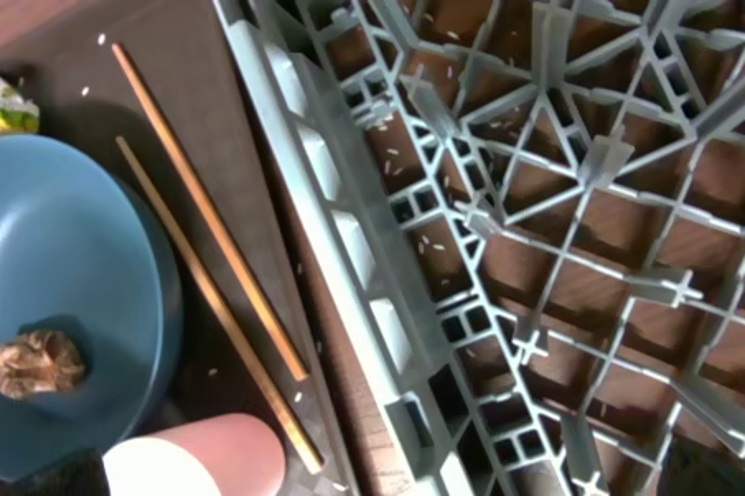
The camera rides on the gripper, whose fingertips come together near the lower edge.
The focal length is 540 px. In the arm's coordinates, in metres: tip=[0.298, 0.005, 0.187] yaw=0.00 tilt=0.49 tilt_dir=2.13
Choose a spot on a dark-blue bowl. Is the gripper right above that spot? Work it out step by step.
Dark-blue bowl: at (35, 252)
Going straight down, the gripper lands at: (487, 356)
Offset right in the image ≈ -0.298 m
Offset up in the image ≈ 0.055 m
Image right, in the arm's axes = (cos(yaw), sin(yaw)) = (cos(0.00), sin(0.00)) = (1.000, 0.000)
Image up, in the arm's axes = (-sin(yaw), cos(yaw)) = (0.000, 1.000)
Move = offset right · image right + offset up · image up = -0.298 · (1.000, 0.000) + 0.055 · (0.000, 1.000) = (-0.298, 0.055) m
Goal = tip + move = (0.298, 0.005) + (-0.298, 0.055) = (0.000, 0.060) m
Length of the move = √((-0.298)² + 0.055²) = 0.303 m
Lined up (within 0.02 m)? 0.303 ≥ 0.02, so no
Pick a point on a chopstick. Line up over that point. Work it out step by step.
Chopstick: at (299, 437)
Going straight down, the gripper lands at: (487, 356)
Offset right in the image ≈ -0.108 m
Offset up in the image ≈ -0.053 m
Image right, in the arm's axes = (cos(yaw), sin(yaw)) = (cos(0.00), sin(0.00)) = (1.000, 0.000)
Image up, in the arm's axes = (-sin(yaw), cos(yaw)) = (0.000, 1.000)
Move = offset right · image right + offset up · image up = -0.108 · (1.000, 0.000) + (-0.053) · (0.000, 1.000) = (-0.108, -0.053) m
Goal = tip + move = (0.298, 0.005) + (-0.108, -0.053) = (0.190, -0.048) m
Length of the move = √((-0.108)² + (-0.053)²) = 0.120 m
Lined up before the move (within 0.02 m)? 0.120 ≥ 0.02, so no
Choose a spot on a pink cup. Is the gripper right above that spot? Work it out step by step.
Pink cup: at (192, 475)
Going straight down, the gripper lands at: (487, 356)
Offset right in the image ≈ -0.122 m
Offset up in the image ≈ -0.050 m
Image right, in the arm's axes = (cos(yaw), sin(yaw)) = (cos(0.00), sin(0.00)) = (1.000, 0.000)
Image up, in the arm's axes = (-sin(yaw), cos(yaw)) = (0.000, 1.000)
Move = offset right · image right + offset up · image up = -0.122 · (1.000, 0.000) + (-0.050) · (0.000, 1.000) = (-0.122, -0.050) m
Goal = tip + move = (0.298, 0.005) + (-0.122, -0.050) = (0.176, -0.045) m
Length of the move = √((-0.122)² + (-0.050)²) = 0.132 m
Lined up (within 0.02 m)? 0.132 ≥ 0.02, so no
